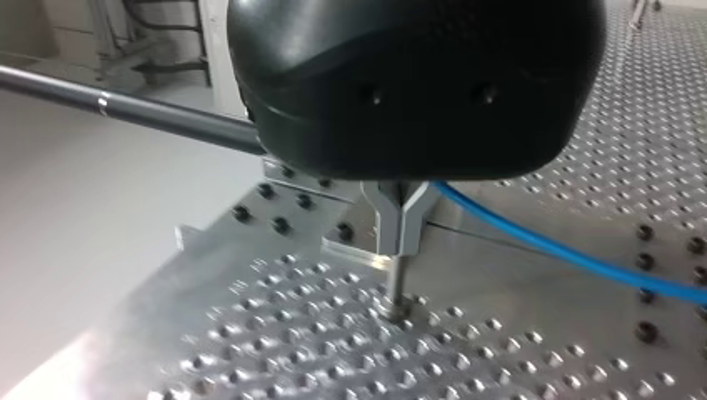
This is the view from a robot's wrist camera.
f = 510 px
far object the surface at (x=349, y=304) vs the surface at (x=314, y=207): The surface at (x=314, y=207).
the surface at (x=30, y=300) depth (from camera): 120 centimetres.
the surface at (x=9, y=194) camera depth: 153 centimetres.
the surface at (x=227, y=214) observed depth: 33 centimetres.
